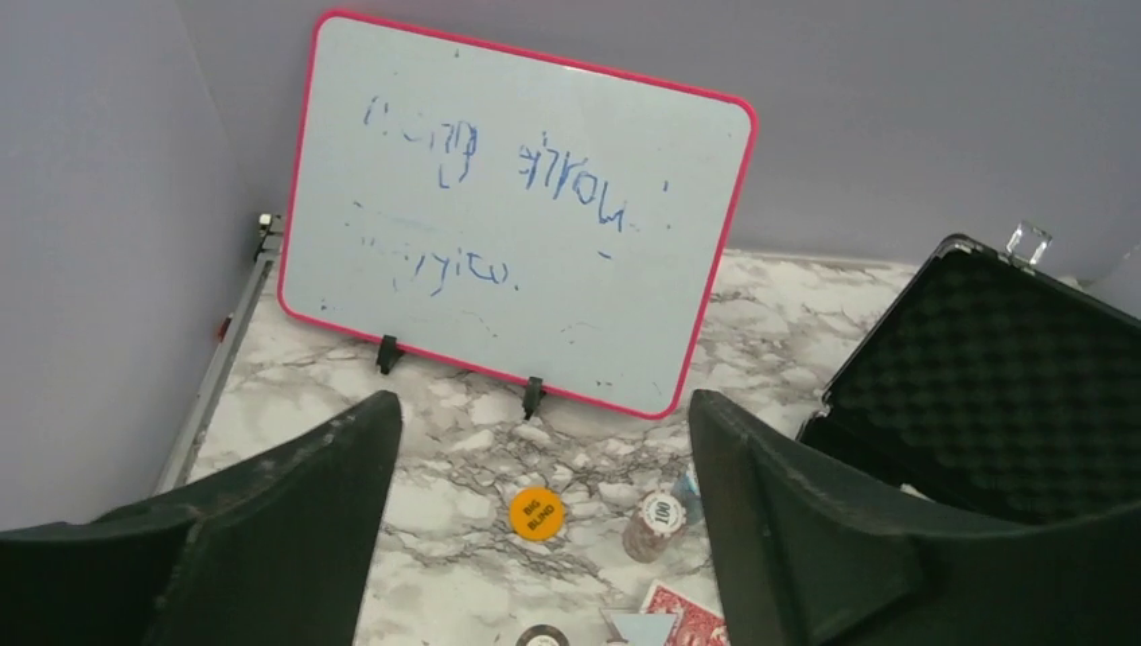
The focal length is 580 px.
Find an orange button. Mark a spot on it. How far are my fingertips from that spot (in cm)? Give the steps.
Where the fingertips would meet: at (547, 404), depth ≈ 14.9 cm
Orange button: at (536, 512), depth ≈ 52.3 cm
Ahead = object depth - fingertip depth = 52.3 - 14.9 = 37.4 cm
Right of the fingertips ≈ -2.8 cm
Down from the fingertips ≈ 14.5 cm
Distance = sqrt(ahead^2 + right^2 + down^2) = sqrt(37.4^2 + (-2.8)^2 + 14.5^2) = 40.2 cm
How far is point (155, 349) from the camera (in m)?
0.516
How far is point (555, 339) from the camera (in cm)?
55.7
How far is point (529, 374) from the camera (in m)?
0.567
